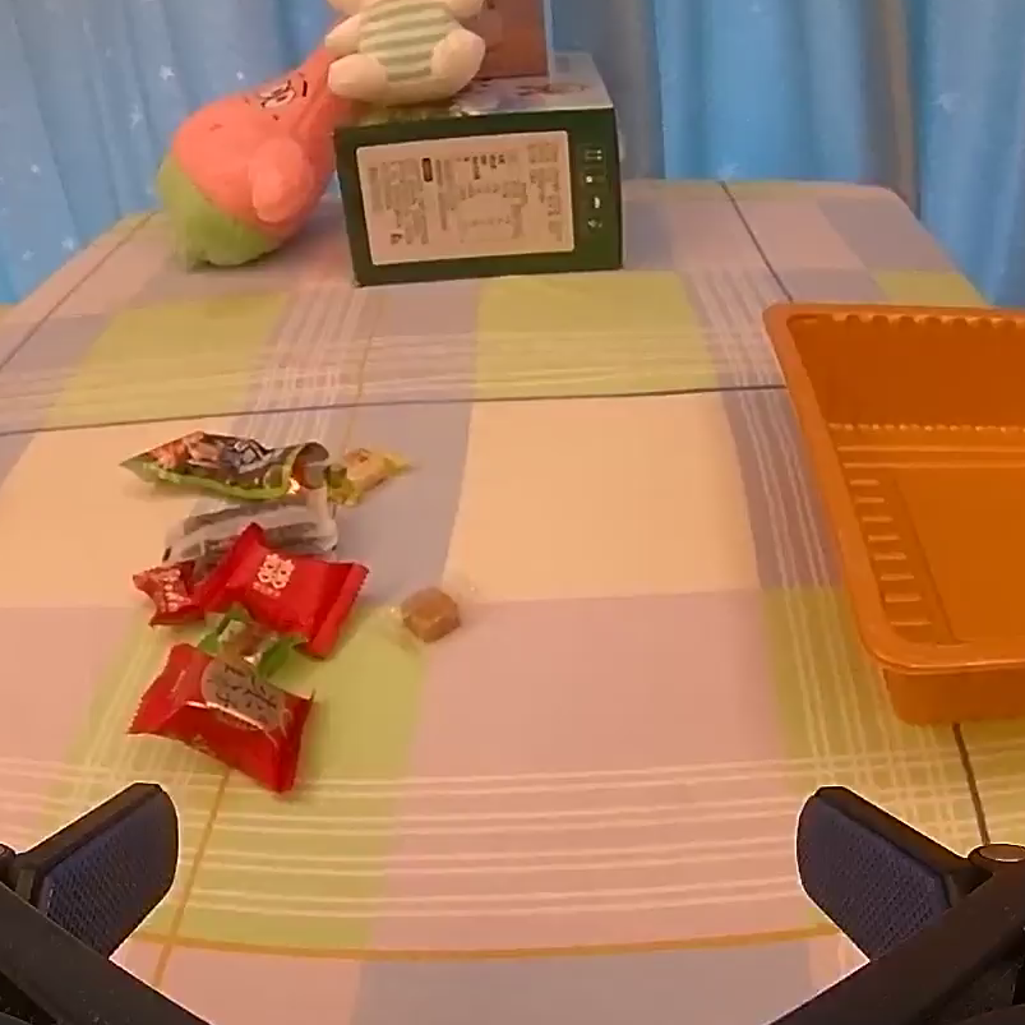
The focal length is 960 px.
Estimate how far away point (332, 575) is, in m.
0.419
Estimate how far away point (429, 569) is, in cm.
44.5
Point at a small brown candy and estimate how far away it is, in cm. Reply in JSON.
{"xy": [429, 612], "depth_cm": 41.0}
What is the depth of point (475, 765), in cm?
35.7
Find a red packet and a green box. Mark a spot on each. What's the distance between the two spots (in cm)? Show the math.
Red packet: pixel (301, 595), depth: about 41.2 cm
Green box: pixel (501, 180), depth: about 64.1 cm
Difference in the image plane: about 29.9 cm
Depth difference = 64.1 - 41.2 = 22.9 cm
Distance = sqrt(difference in the image plane^2 + depth difference^2) = sqrt(29.9^2 + 22.9^2) = 37.7 cm
